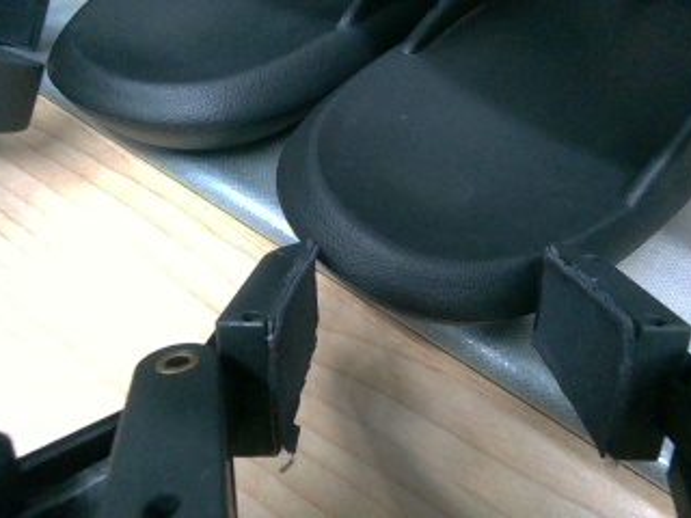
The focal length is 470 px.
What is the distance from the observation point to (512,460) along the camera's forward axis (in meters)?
0.11

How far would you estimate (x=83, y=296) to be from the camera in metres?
0.13

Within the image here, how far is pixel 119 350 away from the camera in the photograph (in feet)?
0.41

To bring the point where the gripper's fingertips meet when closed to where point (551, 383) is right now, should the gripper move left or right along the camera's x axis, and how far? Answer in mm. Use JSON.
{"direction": "right", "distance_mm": 34}

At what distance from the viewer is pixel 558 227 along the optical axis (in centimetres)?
10.7

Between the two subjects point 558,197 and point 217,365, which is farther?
point 558,197

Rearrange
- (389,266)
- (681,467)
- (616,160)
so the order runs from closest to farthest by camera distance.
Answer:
(681,467) → (389,266) → (616,160)

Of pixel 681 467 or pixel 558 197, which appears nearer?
pixel 681 467

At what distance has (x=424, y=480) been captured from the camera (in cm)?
10.7

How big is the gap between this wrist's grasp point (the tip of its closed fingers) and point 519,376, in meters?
0.04

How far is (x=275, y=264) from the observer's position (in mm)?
86

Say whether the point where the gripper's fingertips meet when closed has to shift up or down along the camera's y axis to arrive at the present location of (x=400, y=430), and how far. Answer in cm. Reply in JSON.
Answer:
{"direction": "down", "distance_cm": 3.5}

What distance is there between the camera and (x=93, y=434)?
2.57 inches

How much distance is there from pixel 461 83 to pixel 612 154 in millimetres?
48

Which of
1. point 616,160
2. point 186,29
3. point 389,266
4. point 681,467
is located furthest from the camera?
point 186,29

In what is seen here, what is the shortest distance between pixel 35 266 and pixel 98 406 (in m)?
0.05

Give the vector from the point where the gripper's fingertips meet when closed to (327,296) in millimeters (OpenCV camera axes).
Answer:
(-22, 4, 23)

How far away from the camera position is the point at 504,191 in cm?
11.7

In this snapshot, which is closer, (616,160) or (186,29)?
(616,160)

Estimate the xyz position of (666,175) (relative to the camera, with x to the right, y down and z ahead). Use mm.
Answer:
(81, -21, 112)

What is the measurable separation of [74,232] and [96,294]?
0.03 metres

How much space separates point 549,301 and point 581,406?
1.9 cm

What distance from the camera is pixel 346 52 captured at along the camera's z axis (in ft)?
0.47

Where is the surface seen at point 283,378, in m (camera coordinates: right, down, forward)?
(-0.009, 0.019, 0.074)

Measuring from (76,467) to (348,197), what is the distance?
0.238 feet

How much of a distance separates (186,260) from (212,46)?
64 mm

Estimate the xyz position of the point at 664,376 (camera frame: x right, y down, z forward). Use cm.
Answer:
(4.7, 1.7, 6.5)
